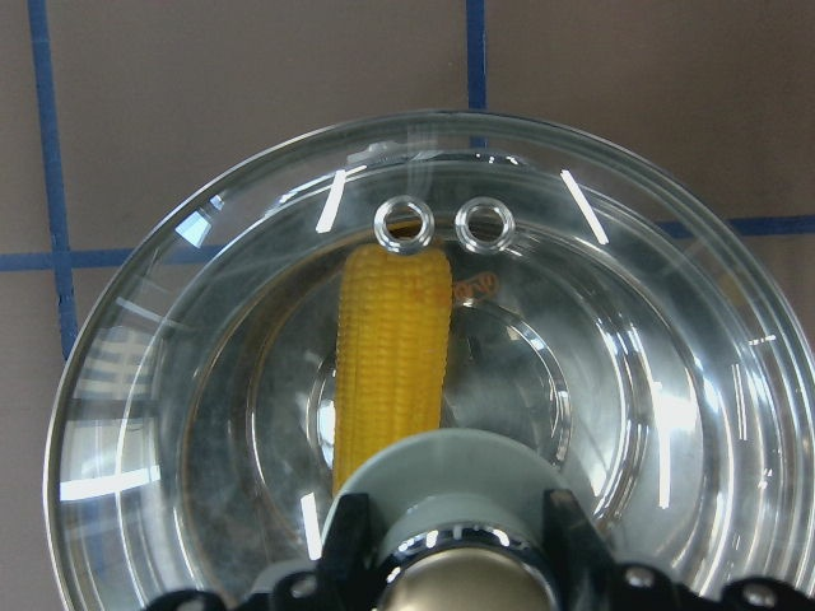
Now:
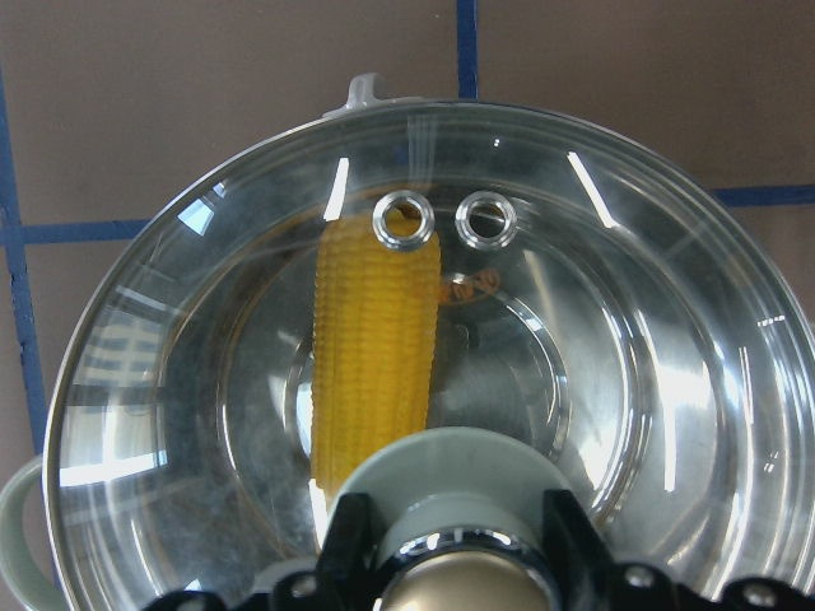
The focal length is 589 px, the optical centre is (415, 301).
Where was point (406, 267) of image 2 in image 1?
[421, 291]
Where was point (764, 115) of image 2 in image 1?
[754, 151]
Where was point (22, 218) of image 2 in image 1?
[70, 244]
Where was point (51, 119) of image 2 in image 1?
[100, 155]
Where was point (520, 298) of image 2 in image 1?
[524, 319]
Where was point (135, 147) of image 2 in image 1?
[175, 180]
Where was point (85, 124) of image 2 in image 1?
[130, 159]
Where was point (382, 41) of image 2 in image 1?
[400, 85]
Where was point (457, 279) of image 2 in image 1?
[468, 302]
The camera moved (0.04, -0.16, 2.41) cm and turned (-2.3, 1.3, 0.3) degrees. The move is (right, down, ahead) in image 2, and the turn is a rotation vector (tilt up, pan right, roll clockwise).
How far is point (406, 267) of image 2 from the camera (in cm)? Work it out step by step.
Match in image 1: (421, 291)
Lens distortion: small
With the camera's turn undone = (421, 291) rotated by (2.3, -1.3, -0.3) degrees = (408, 267)
Shift in x = 408 - 406 = 2 px, too small to triangulate
Estimated depth ≈ 21.6 cm
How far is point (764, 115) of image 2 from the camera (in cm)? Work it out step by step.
Match in image 1: (754, 151)
Lens distortion: small
With the camera's turn undone = (754, 151) rotated by (2.3, -1.3, -0.3) degrees = (739, 126)
Shift in x = 739 - 764 = -25 px
Pixels from centre = 739 - 415 = 324 px
Depth = (focal length * move right - pixels from centre * move ahead) / shift = (589 * 0.04 - 324 * 2.41) / (-25) = (23.56 - 780.84) / (-25) = -757.28 / (-25) = 30.3 cm
